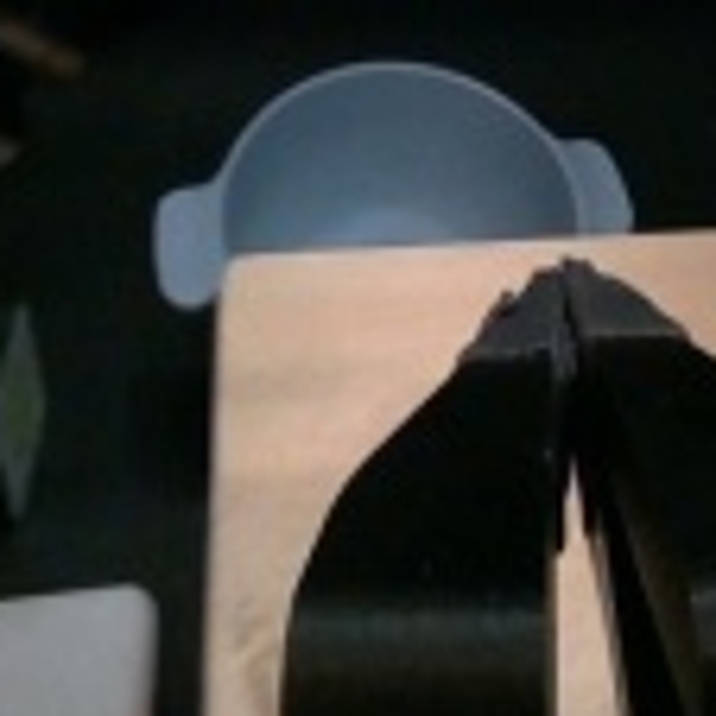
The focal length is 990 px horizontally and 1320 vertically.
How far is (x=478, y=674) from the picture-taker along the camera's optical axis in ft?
0.240

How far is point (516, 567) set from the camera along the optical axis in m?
0.078

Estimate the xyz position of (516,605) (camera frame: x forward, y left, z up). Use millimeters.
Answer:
(75, -12, -14)

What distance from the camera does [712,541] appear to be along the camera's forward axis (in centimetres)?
7.7

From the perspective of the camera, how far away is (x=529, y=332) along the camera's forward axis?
11.3 centimetres

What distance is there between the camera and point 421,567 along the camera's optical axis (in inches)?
3.10

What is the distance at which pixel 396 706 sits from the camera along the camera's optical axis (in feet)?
0.243

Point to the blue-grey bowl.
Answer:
(415, 174)

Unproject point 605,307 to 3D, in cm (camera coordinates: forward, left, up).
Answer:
(11.8, -3.0, 0.5)

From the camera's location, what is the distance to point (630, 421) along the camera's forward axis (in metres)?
0.096

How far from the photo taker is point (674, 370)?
101mm
